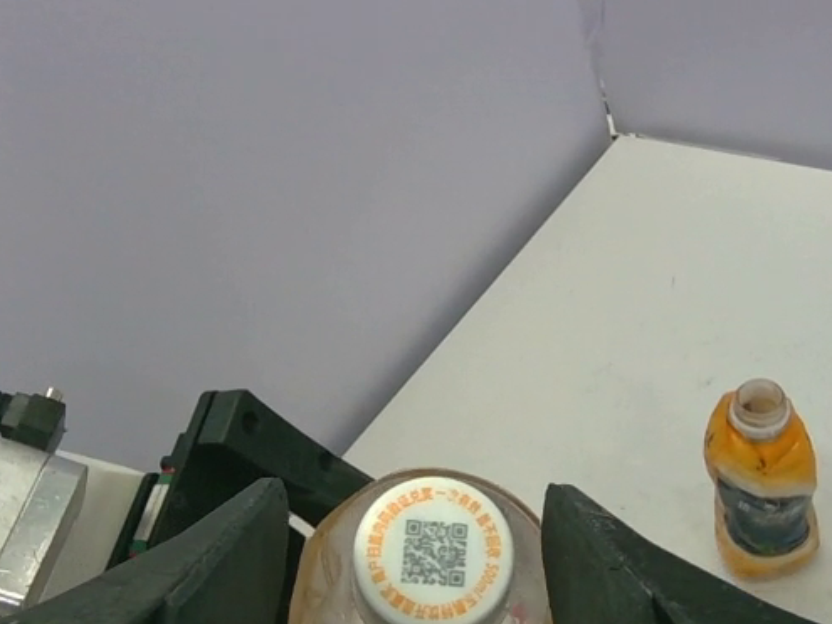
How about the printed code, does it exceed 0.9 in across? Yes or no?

No.

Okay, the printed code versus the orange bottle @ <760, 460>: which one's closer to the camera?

printed code

